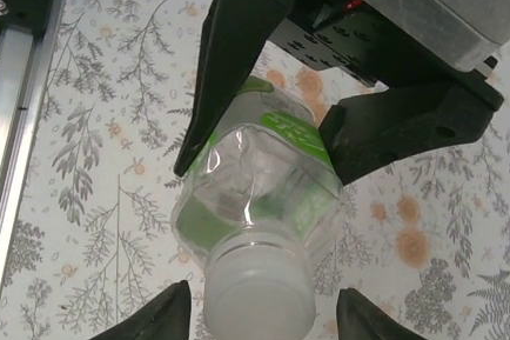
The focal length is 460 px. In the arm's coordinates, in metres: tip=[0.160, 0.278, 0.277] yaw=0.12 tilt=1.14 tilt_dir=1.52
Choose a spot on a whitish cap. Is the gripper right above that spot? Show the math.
Whitish cap: pixel (257, 301)
Where the gripper would land: (263, 297)
Gap right in the picture ~ -0.007 m
Gap up in the picture ~ -0.003 m
Picture right, in the arm's axes = (cos(yaw), sin(yaw)) = (cos(0.12), sin(0.12)) = (0.993, 0.120)
Picture up, in the arm's axes = (-sin(yaw), cos(yaw)) = (-0.120, 0.993)
Move = gap right * picture right + gap up * picture up = -0.007 * (0.993, 0.120) + (-0.003) * (-0.120, 0.993) = (-0.007, -0.004) m
New position = tip + move = (0.160, 0.278) + (-0.007, -0.004) = (0.153, 0.274) m
Length of the move = sqrt((-0.007)**2 + (-0.004)**2) = 0.008 m
Lined up (within 0.02 m)? 0.008 < 0.02, so yes
